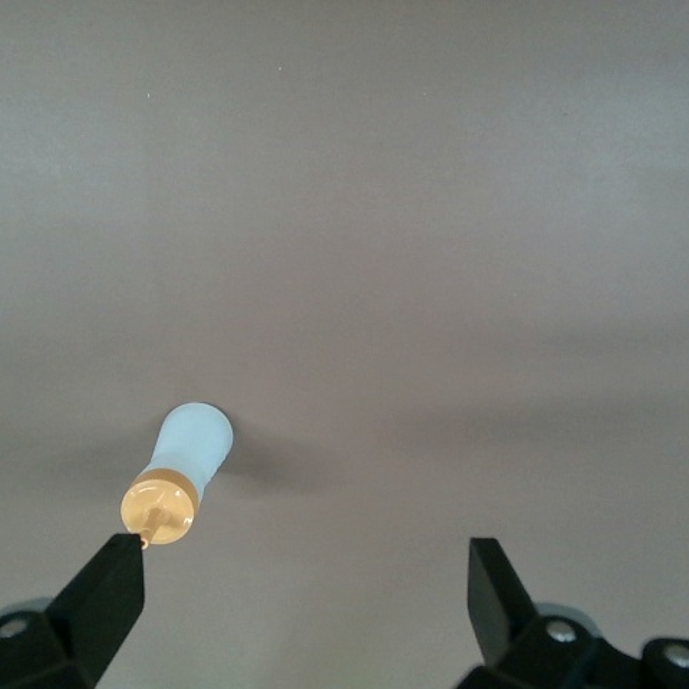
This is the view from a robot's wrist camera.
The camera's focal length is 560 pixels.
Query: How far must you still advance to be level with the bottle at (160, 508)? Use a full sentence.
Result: Measured along the approach axis, the fingertips are short of the bottle at (160, 508) by 23.1 centimeters.
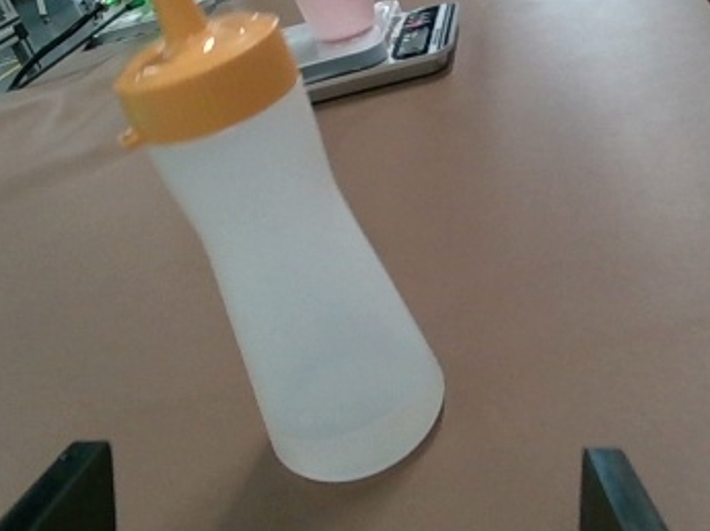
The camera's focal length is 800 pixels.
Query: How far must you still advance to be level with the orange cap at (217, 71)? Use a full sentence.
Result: Measured along the approach axis, the fingertips are short of the orange cap at (217, 71) by 6.9 centimeters.
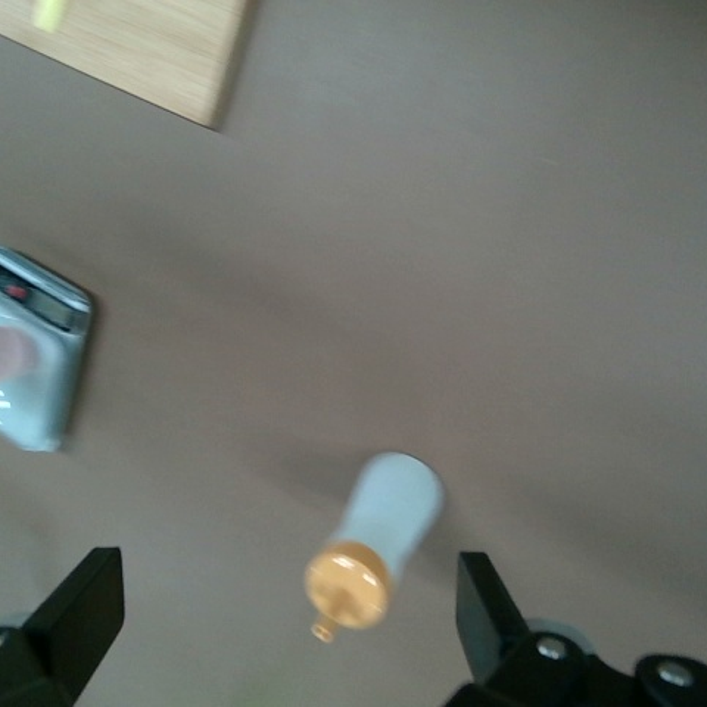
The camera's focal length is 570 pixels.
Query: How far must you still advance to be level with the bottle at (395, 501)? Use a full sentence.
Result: Measured along the approach axis, the fingertips are short of the bottle at (395, 501) by 28.2 centimeters.
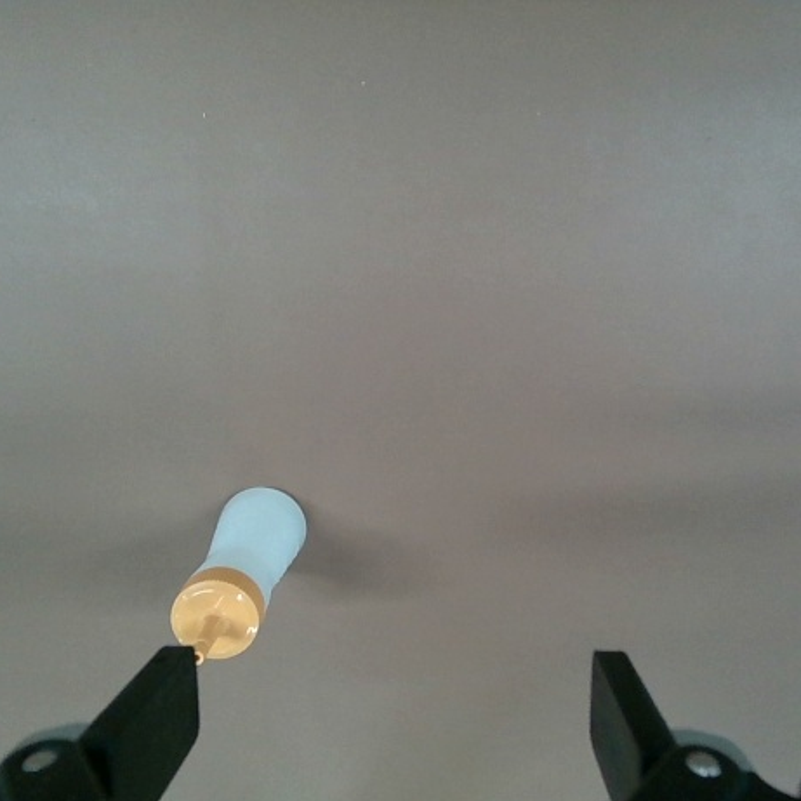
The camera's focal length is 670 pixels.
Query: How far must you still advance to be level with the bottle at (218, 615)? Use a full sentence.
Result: Measured along the approach axis, the fingertips are short of the bottle at (218, 615) by 23.1 centimeters.
